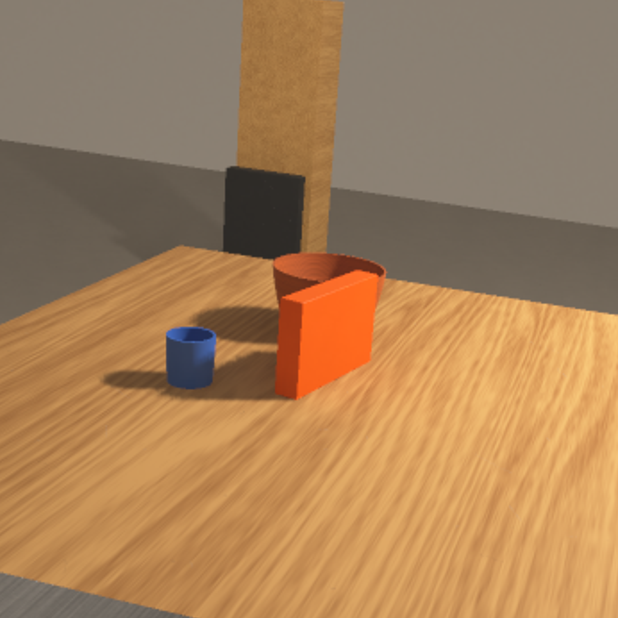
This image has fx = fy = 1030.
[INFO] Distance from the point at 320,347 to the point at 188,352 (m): 0.130
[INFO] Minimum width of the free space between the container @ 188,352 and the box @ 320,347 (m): 0.064
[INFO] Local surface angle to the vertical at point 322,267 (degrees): 9
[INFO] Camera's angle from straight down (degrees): 73
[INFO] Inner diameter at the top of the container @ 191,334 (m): 0.043
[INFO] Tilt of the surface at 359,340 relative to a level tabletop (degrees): 90
